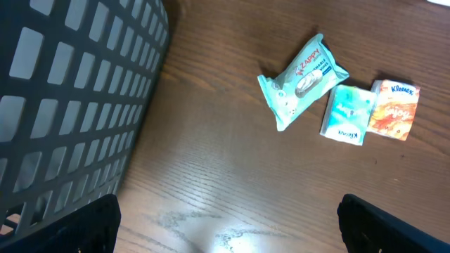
- What's the actual width across the orange tissue pack at (396, 106)?
- 50 mm.
- What is the real-world size of the orange tissue pack at (396, 106) at its longest?
- 71 mm.
- Tell me the distance from the camera to the orange tissue pack at (396, 106).
- 297 mm.
